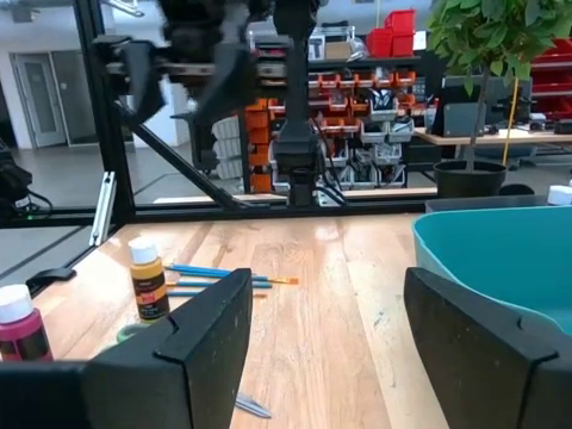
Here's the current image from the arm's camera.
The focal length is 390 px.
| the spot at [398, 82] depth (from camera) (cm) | 218.2 |
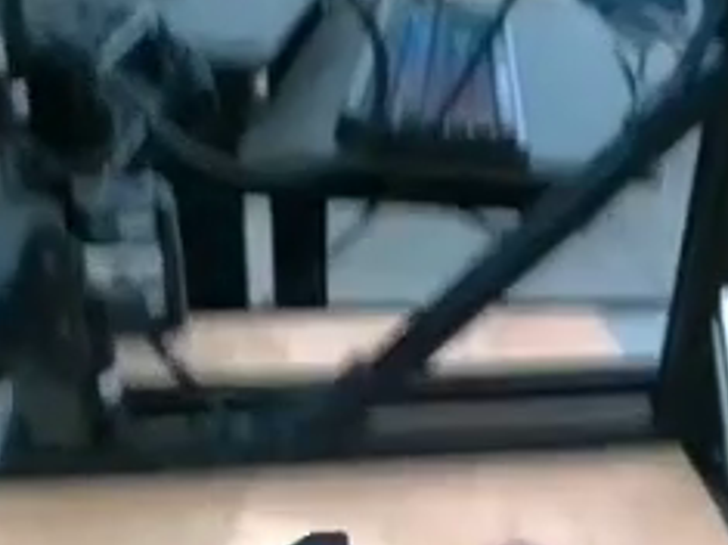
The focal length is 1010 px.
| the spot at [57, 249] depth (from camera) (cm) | 33.8 |
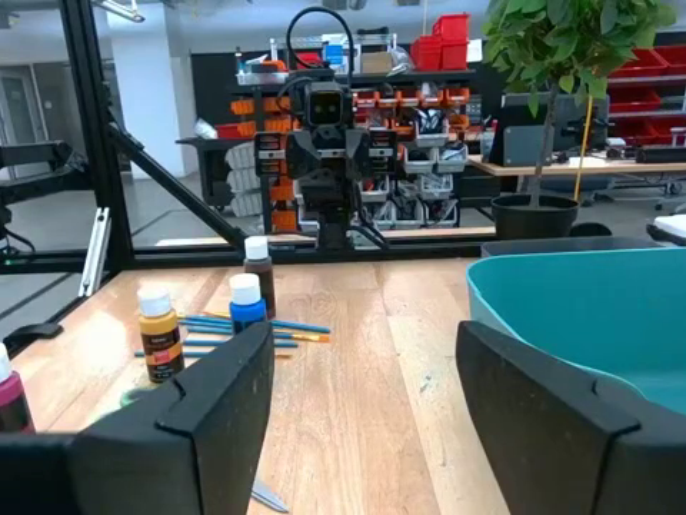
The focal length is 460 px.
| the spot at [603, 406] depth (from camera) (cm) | 6.7 |
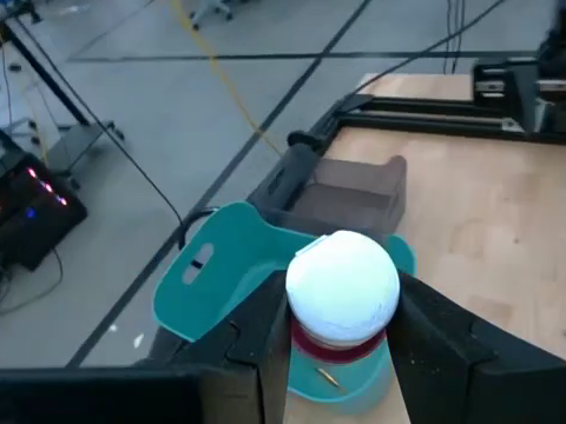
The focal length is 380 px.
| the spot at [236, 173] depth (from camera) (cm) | 215.4 |
